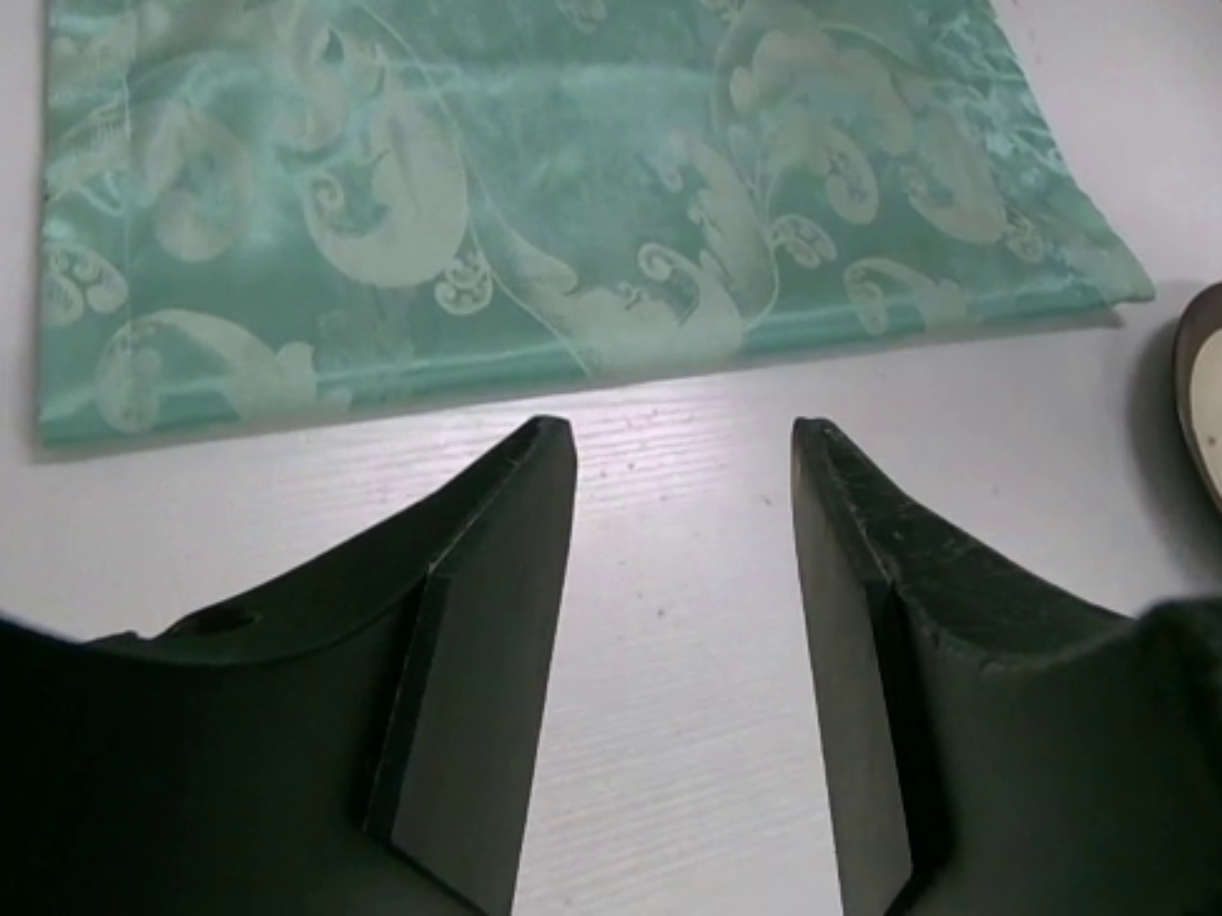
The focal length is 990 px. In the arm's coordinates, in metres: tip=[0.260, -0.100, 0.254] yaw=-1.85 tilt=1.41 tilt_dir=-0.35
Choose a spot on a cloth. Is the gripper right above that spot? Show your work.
Cloth: at (475, 74)
Going straight down, the gripper lands at: (418, 682)
Error right in the picture ≈ -0.012 m (measured parallel to the ground, though from here the point appears right of the landing spot)
Error up in the picture ≈ 0.277 m
Picture right, in the arm's axes = (cos(yaw), sin(yaw)) = (cos(-1.85), sin(-1.85)) = (-0.276, -0.961)
Picture up, in the arm's axes = (-sin(yaw), cos(yaw)) = (0.961, -0.276)
Move = error right · picture right + error up · picture up = -0.012 · (-0.276, -0.961) + 0.277 · (0.961, -0.276) = (0.270, -0.065) m
Goal = tip + move = (0.260, -0.100) + (0.270, -0.065) = (0.530, -0.165) m
Length of the move = √(0.270² + (-0.065)²) = 0.278 m
Lined up (within 0.02 m)? 0.278 ≥ 0.02, so no
